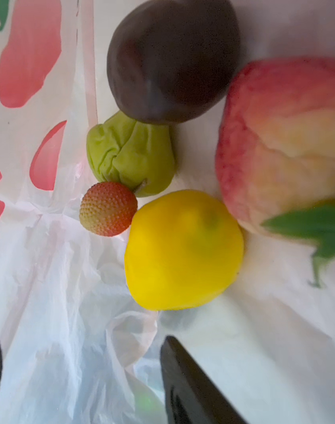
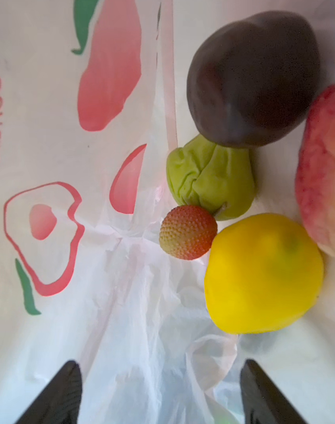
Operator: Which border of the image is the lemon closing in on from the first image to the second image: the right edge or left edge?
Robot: right edge
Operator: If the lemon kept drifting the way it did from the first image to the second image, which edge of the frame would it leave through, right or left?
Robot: right
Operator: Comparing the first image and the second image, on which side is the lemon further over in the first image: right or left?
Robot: left
